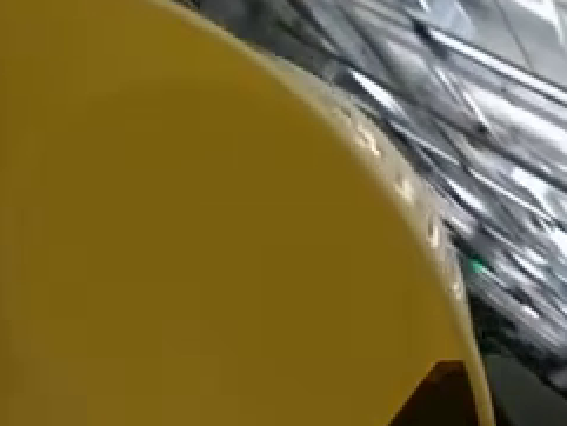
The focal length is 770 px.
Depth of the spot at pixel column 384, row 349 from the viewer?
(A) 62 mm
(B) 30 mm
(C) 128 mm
C
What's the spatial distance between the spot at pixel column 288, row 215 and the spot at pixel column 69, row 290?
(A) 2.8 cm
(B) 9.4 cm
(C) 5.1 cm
C
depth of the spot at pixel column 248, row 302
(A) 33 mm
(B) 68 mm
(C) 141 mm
C
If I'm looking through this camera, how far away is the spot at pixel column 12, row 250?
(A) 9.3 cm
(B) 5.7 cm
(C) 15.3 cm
C
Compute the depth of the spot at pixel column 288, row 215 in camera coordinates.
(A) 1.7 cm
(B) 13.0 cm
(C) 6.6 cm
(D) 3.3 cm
B
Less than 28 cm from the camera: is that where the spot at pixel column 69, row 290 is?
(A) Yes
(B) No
A
